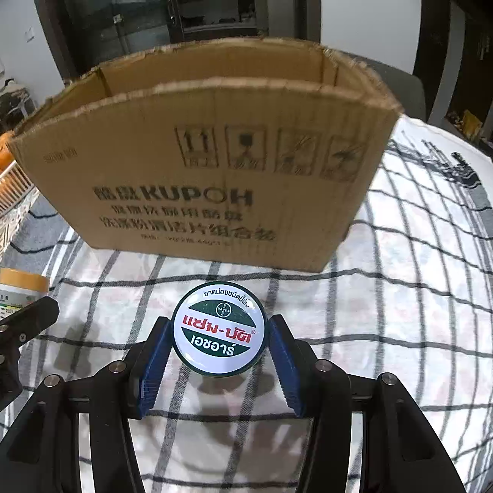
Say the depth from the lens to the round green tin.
4.2 inches
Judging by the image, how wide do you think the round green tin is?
1.9 inches
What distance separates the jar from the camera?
4.0 inches
